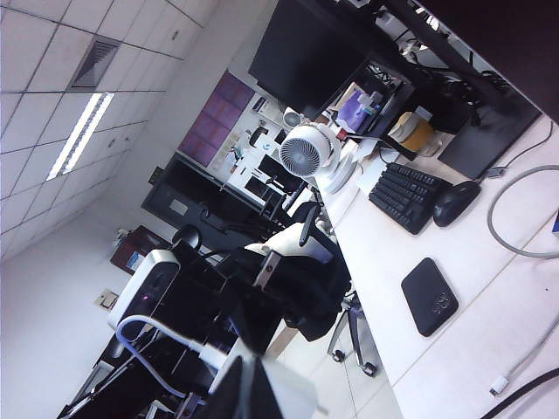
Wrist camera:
1. How far away does point <41, 139> sit from the point where this was shot? A rough figure will do.
386 centimetres.
2. What's nearer the camera in this picture, point <480, 30> or point <393, 190>?
Point <480, 30>.
3. Guess how far point <541, 305> is from the lens. A rough figure will do.
52 centimetres.
